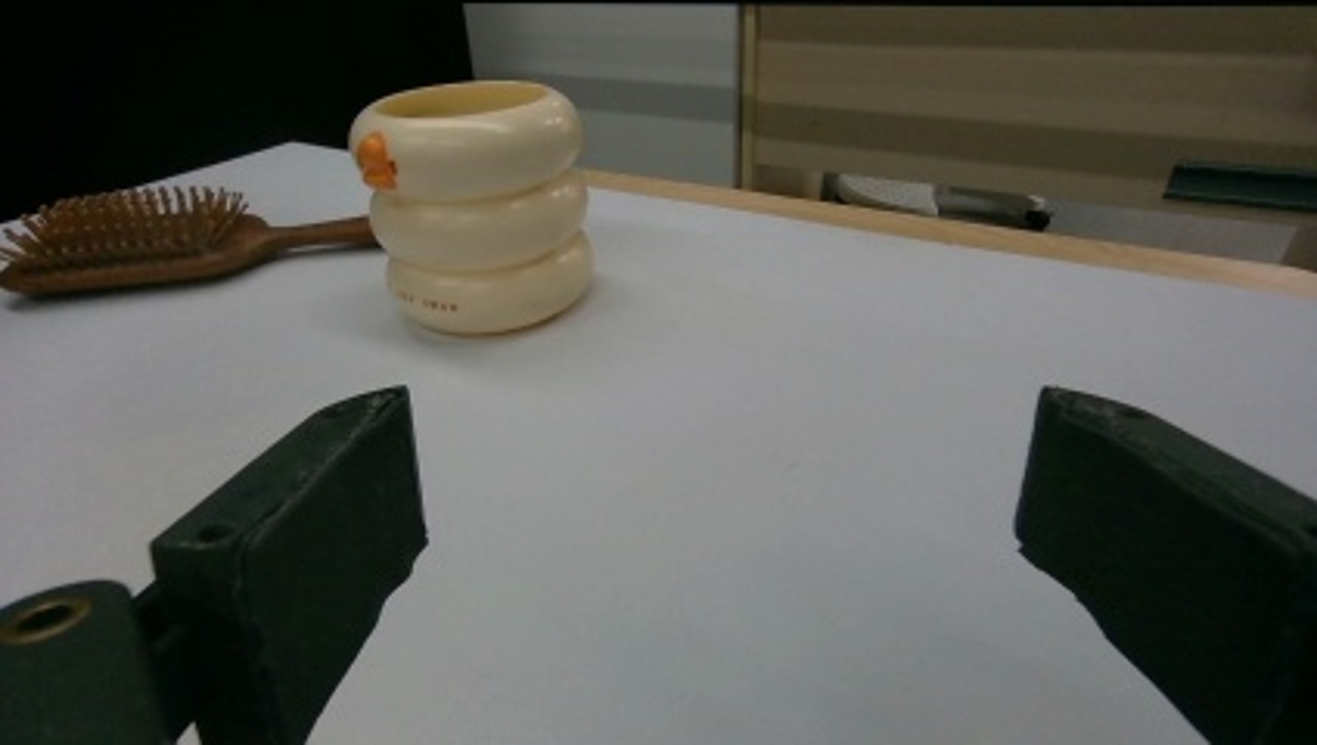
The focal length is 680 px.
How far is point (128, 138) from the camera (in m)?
1.216
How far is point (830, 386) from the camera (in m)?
0.277
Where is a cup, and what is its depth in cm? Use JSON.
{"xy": [473, 209], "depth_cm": 28.7}
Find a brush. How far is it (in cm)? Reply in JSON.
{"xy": [147, 237], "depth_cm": 38.3}
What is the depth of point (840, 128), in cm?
139.7
